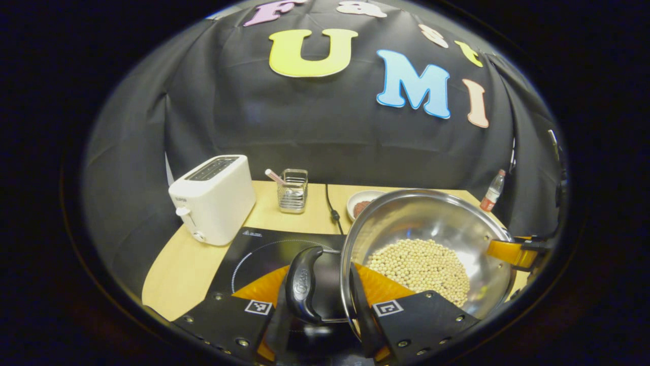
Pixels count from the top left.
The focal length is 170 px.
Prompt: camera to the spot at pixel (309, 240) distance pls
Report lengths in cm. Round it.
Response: 29 cm from the camera.

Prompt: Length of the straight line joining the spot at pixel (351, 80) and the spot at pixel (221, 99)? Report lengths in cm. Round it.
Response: roughly 51 cm

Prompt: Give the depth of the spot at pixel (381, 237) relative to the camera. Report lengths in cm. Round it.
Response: The camera is 21 cm from the spot at pixel (381, 237).

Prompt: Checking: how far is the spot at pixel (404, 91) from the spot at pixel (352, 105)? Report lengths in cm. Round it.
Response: That's roughly 24 cm.

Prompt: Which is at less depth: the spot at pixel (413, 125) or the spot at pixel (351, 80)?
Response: The spot at pixel (351, 80) is closer to the camera.

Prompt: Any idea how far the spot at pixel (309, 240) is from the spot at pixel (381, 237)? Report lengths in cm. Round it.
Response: Straight line: 14 cm.

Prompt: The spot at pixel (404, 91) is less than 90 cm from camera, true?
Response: yes

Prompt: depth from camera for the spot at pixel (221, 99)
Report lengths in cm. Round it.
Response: The camera is 45 cm from the spot at pixel (221, 99).

